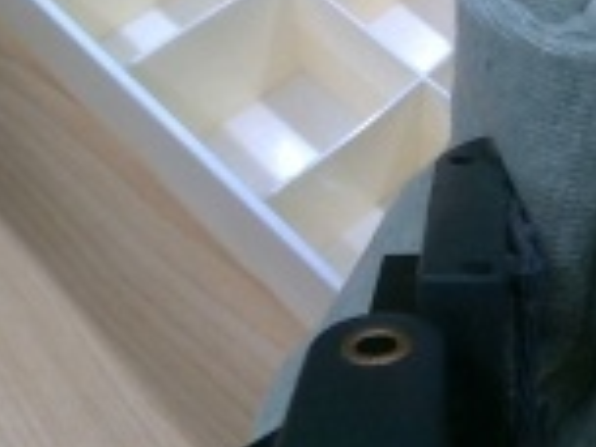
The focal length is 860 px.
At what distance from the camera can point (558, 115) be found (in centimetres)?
8.9

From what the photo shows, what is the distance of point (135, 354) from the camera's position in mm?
259

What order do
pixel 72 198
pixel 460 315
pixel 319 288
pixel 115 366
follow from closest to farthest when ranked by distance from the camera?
pixel 460 315, pixel 319 288, pixel 115 366, pixel 72 198

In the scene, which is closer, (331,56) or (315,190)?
(315,190)

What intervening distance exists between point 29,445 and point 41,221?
0.07 m

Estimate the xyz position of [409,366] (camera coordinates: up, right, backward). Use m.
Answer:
(-0.011, 0.009, -0.067)

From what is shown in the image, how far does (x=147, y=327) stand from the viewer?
0.26 m

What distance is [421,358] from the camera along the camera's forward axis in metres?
0.07

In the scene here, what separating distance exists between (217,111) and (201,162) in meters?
0.09

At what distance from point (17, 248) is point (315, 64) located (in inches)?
4.12

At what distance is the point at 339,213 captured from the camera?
0.26 meters

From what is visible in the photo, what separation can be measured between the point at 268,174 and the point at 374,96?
1.66 inches

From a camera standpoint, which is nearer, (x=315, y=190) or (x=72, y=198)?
(x=315, y=190)

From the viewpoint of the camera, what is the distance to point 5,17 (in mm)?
304

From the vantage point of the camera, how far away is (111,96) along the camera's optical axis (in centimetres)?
24.2

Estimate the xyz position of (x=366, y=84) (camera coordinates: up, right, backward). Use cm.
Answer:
(4.3, 2.2, -26.7)

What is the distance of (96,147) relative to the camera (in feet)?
0.96

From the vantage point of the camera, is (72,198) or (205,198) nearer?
(205,198)

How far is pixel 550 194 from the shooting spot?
0.09 meters

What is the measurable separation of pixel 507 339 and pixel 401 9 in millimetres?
249

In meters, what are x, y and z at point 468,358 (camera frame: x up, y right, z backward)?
(-0.012, 0.015, -0.074)

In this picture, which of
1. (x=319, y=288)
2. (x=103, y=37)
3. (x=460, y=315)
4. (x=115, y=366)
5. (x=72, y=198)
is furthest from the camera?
(x=103, y=37)

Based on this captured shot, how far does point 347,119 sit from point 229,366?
88 mm
